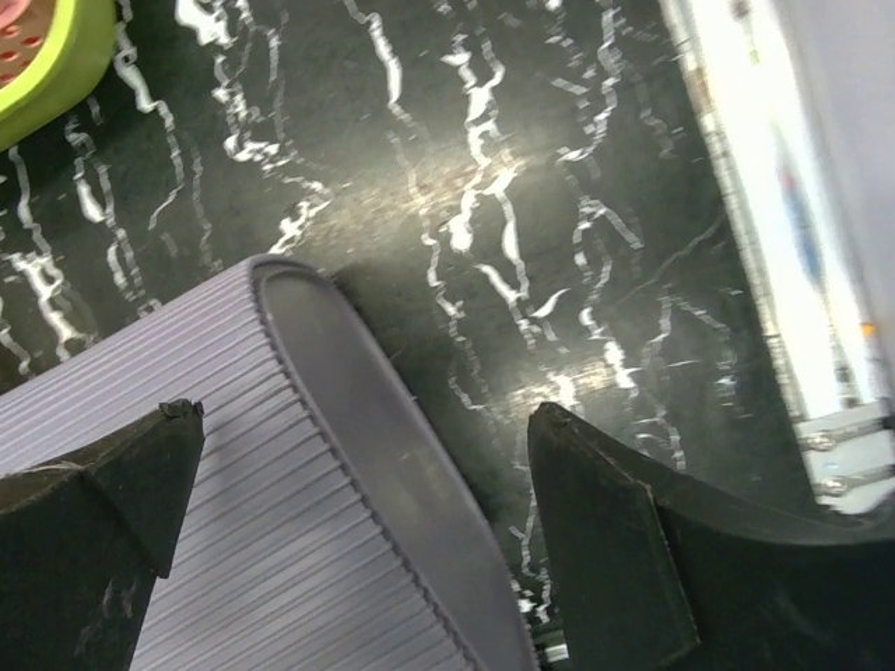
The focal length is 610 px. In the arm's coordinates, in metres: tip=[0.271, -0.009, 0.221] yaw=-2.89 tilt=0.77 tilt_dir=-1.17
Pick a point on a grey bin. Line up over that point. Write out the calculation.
Grey bin: pixel (340, 569)
Going straight down, the gripper lands at: (424, 331)
Error right in the image ≈ -0.007 m
Error up in the image ≈ -0.045 m
Image right, in the arm's axes = (cos(yaw), sin(yaw)) = (cos(-2.89), sin(-2.89)) = (-0.969, -0.249)
Image up, in the arm's axes = (-sin(yaw), cos(yaw)) = (0.249, -0.969)
Move = error right · image right + error up · image up = -0.007 · (-0.969, -0.249) + (-0.045) · (0.249, -0.969) = (-0.004, 0.045) m
Goal = tip + move = (0.271, -0.009) + (-0.004, 0.045) = (0.267, 0.036) m
Length of the move = √((-0.004)² + 0.045²) = 0.045 m
Lined up already (within 0.02 m)? 0.045 ≥ 0.02, so no
